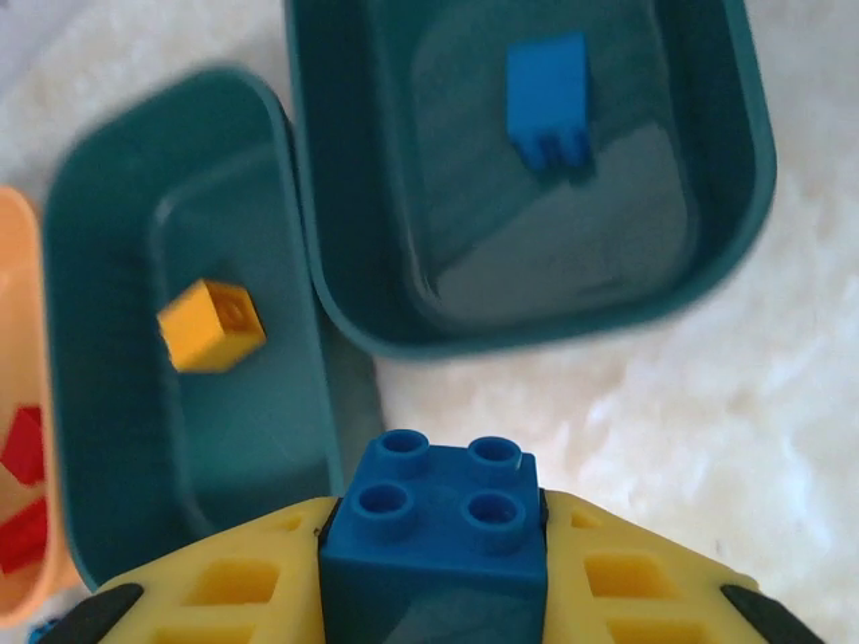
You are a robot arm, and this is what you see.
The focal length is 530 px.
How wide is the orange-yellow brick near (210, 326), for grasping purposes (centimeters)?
5.0 centimeters
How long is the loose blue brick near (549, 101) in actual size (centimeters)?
5.1 centimeters
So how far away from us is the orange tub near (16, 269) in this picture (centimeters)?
37.9 centimeters
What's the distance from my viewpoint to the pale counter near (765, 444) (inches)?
8.1 inches
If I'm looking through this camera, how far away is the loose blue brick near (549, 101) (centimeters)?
21.3 centimeters
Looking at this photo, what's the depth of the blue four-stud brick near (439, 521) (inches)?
2.8 inches
